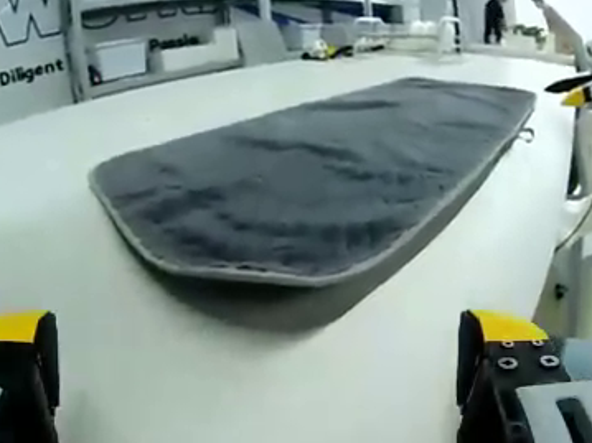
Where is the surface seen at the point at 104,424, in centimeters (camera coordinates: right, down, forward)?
(-6.9, 8.3, 10.5)

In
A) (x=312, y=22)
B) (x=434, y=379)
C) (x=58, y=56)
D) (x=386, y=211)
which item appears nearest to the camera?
(x=434, y=379)

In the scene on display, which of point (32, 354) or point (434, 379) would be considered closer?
point (32, 354)

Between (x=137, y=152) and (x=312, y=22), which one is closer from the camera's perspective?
(x=137, y=152)

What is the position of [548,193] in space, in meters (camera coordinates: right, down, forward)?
(0.215, -0.013, 0.239)

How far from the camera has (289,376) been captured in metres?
0.132

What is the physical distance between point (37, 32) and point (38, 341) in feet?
9.226

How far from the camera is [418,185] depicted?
264mm

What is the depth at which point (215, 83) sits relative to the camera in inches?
37.10

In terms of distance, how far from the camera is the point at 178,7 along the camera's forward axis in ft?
8.127

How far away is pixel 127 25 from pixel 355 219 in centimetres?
288.6

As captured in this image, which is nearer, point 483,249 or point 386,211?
point 483,249

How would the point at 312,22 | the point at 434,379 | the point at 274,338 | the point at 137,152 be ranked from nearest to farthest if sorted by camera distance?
the point at 434,379 < the point at 274,338 < the point at 137,152 < the point at 312,22

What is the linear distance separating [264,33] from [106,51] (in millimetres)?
1214

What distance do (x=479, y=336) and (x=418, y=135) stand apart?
318mm

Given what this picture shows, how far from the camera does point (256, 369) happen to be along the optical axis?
0.443 feet

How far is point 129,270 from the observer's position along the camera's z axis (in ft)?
0.629

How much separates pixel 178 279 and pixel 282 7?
12.547 ft

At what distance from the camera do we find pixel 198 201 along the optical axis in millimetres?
261

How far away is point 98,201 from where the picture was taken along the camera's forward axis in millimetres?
275

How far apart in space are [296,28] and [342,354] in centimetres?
343.1

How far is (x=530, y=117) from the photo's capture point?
442 mm

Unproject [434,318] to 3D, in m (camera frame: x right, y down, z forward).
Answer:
(0.066, 0.048, 0.152)
